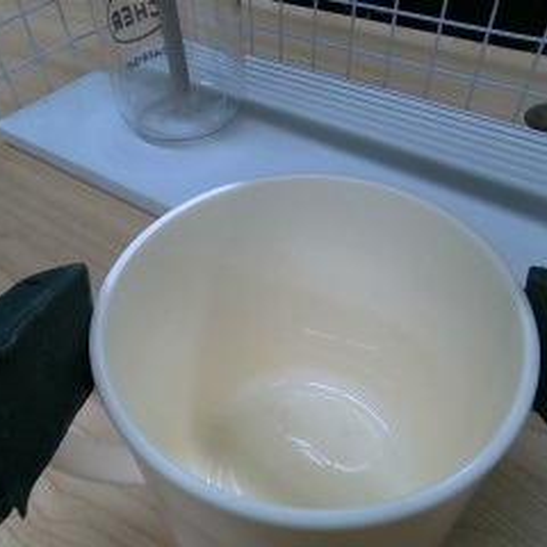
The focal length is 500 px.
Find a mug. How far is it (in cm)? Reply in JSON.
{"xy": [315, 345], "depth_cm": 14.8}
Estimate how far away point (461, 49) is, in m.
0.36
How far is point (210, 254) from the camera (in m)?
0.12
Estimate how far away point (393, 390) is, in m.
0.14
